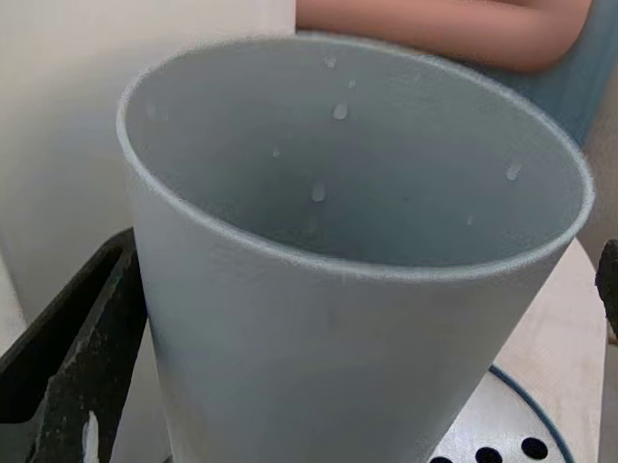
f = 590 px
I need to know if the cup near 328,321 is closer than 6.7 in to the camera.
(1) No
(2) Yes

2

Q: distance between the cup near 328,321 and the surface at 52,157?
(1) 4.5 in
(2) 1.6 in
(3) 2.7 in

3

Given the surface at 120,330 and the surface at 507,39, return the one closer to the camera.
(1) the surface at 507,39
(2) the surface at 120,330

2

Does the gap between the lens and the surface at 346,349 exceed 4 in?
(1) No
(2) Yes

1

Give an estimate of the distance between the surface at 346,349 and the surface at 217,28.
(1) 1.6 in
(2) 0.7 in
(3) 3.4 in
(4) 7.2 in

3

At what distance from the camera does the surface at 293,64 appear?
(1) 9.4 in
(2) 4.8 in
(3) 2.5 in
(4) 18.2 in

2

